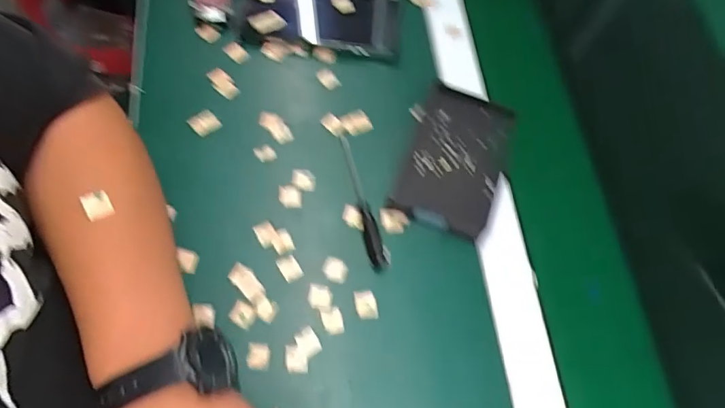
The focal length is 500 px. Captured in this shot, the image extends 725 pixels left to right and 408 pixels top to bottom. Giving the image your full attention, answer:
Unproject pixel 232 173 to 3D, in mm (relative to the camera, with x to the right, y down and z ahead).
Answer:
(-127, -30, 492)

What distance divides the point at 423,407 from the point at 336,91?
0.977 feet

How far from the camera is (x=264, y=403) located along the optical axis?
1.221 feet

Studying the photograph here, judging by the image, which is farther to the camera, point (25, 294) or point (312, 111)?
point (312, 111)

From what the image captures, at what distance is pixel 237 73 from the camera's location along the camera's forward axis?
0.496m

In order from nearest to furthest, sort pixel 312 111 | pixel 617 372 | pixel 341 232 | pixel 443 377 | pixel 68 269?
pixel 68 269 → pixel 443 377 → pixel 341 232 → pixel 312 111 → pixel 617 372

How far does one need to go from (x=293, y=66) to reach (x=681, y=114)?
0.620 metres

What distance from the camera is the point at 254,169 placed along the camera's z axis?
0.469 m

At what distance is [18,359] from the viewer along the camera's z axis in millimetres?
287

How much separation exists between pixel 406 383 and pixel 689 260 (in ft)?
2.549

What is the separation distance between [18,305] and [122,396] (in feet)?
0.253

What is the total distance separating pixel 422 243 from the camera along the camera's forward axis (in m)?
0.438

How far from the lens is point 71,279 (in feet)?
1.054

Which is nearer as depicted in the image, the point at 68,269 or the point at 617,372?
the point at 68,269

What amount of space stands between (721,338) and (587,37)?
69.2 centimetres

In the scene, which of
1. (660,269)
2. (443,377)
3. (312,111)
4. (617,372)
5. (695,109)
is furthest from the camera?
(660,269)

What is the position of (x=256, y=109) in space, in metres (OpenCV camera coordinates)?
(-0.102, -0.091, 0.481)

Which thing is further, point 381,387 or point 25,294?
point 381,387

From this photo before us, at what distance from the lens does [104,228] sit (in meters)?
0.327

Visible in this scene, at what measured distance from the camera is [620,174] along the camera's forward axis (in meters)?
0.890

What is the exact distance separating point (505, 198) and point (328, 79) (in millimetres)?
207

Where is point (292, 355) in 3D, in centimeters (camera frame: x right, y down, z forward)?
(-5.4, 11.7, 38.9)

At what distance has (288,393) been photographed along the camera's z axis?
37.8cm
